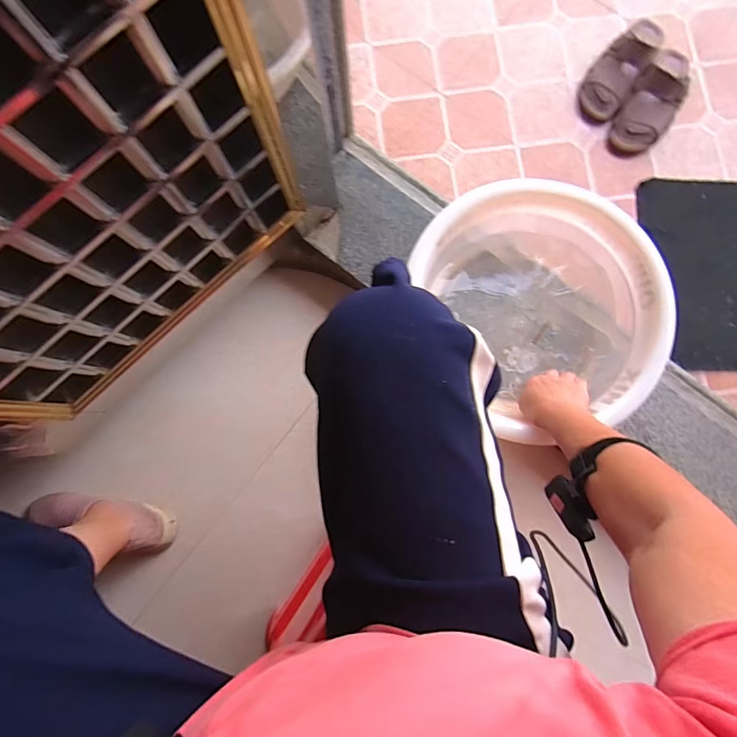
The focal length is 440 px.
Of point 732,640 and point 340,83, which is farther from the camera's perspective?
point 340,83

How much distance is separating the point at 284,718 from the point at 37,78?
0.444 meters

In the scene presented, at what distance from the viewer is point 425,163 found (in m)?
0.908

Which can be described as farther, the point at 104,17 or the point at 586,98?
the point at 586,98

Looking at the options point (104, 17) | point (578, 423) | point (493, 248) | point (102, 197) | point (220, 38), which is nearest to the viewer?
point (104, 17)

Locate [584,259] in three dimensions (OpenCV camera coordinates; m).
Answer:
(0.355, -0.180, 0.711)

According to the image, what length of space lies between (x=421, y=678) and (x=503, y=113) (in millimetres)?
1018

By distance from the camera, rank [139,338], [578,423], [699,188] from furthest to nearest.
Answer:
[699,188] → [139,338] → [578,423]

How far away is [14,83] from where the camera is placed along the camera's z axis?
301 millimetres

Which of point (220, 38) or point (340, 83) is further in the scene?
point (340, 83)

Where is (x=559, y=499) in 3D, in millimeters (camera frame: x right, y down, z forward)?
(215, 147, 491)

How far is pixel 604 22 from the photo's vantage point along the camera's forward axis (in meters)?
0.933

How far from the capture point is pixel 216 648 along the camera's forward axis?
0.765 metres

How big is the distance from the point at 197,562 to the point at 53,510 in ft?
0.845

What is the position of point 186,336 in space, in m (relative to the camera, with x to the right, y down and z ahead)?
(-0.348, -0.061, 0.838)

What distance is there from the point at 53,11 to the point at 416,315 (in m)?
0.314

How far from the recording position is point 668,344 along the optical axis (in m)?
0.614

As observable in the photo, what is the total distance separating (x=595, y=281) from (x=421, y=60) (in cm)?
62.6

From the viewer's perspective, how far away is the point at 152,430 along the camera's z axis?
2.819 feet

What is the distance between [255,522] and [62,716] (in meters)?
0.479

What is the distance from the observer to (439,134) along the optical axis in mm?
911

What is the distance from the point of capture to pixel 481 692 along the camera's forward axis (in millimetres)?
212

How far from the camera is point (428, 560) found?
33.5 centimetres
